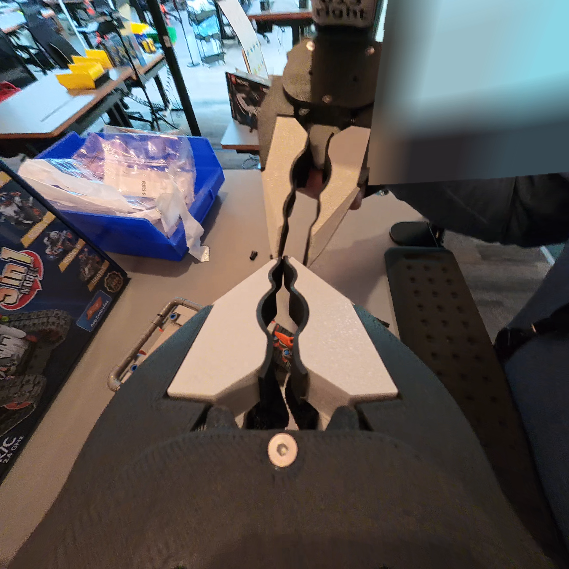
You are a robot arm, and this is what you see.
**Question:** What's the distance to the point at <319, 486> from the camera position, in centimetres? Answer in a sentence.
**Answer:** The estimated depth of the point at <319, 486> from the camera is 4.4 cm.

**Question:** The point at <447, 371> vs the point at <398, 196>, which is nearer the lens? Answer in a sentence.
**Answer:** Comparing the point at <447, 371> and the point at <398, 196>, the smaller distance from the camera belongs to the point at <447, 371>.

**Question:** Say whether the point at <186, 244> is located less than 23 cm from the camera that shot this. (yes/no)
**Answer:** no

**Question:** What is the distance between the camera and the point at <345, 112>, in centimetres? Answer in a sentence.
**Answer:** The camera sees the point at <345, 112> at a depth of 16.3 cm.

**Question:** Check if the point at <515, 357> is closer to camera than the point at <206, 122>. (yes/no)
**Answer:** yes

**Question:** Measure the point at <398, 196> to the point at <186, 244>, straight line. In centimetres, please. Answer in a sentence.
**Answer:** The real-world distance between the point at <398, 196> and the point at <186, 244> is approximately 31.6 cm.

